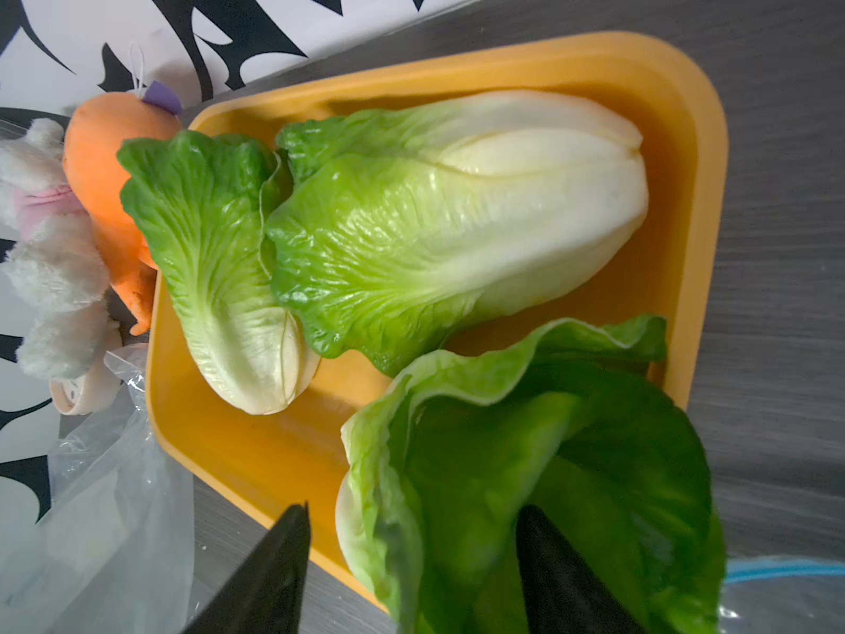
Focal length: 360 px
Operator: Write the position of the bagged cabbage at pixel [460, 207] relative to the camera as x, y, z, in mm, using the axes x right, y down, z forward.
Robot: (15, -41, 139)
